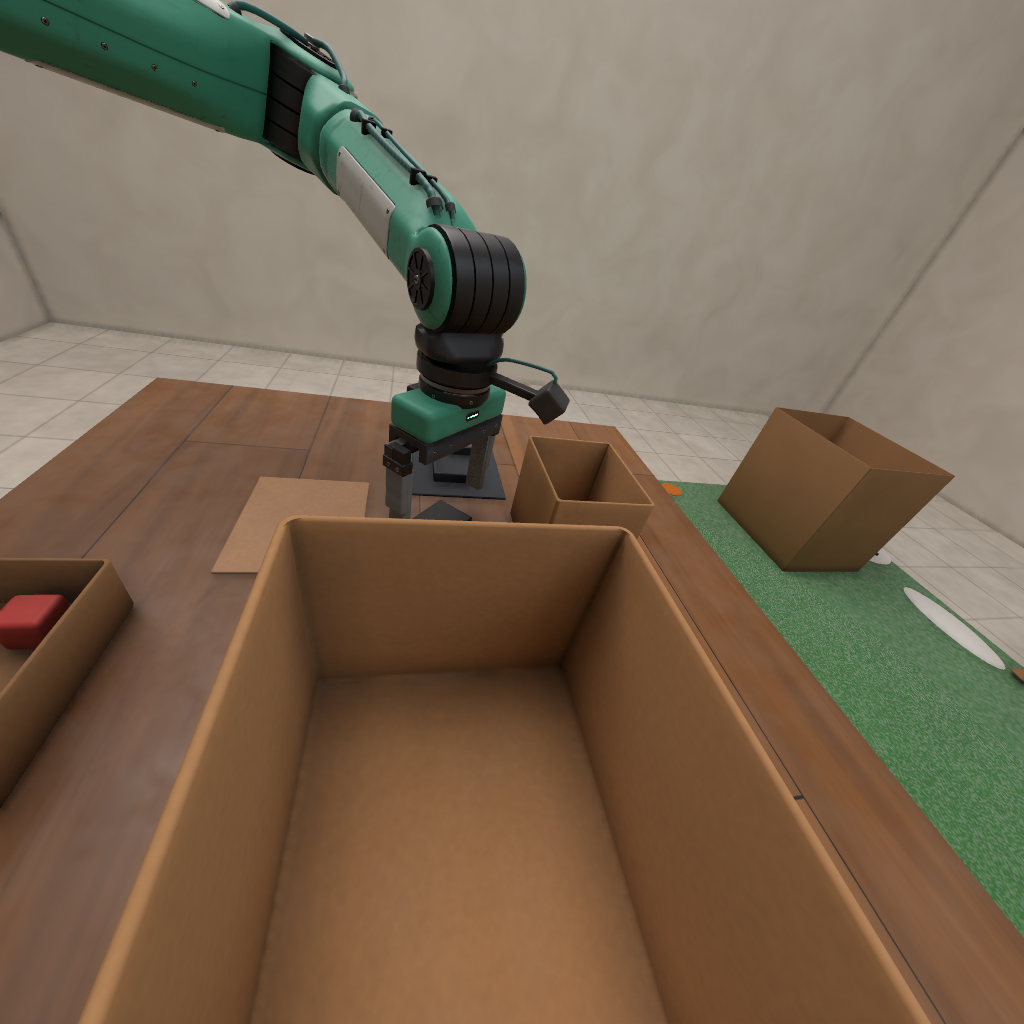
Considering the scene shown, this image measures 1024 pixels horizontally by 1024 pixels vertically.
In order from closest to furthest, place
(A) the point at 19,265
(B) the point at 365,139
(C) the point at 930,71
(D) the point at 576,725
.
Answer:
(D) the point at 576,725
(B) the point at 365,139
(A) the point at 19,265
(C) the point at 930,71

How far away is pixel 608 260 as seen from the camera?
2.77 metres

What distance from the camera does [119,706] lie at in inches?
10.38

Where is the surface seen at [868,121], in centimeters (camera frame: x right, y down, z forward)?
(223.7, -245.0, 253.7)

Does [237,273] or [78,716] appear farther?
[237,273]

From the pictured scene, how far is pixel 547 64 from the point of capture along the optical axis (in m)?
2.13

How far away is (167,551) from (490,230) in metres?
2.83

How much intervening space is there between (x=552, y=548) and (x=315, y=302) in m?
3.02

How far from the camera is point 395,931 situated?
0.674 feet

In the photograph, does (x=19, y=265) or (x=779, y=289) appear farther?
(x=779, y=289)

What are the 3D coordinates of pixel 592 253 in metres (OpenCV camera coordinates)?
(0.542, -1.740, 2.722)

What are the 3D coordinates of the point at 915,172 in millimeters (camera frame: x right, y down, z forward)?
(2761, -2323, 2767)

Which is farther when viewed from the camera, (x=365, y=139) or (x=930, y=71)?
(x=930, y=71)

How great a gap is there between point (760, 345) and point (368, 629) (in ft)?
13.33

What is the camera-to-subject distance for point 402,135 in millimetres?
2199

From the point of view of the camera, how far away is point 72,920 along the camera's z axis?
19.2 centimetres

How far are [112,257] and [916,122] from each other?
4.98 meters

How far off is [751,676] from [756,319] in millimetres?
3729

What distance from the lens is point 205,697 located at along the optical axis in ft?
0.91

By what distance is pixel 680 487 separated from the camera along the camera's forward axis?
7.702 feet

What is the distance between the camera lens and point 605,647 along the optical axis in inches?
10.69

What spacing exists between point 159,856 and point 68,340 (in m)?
3.44

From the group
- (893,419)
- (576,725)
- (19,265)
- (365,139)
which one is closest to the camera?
(576,725)
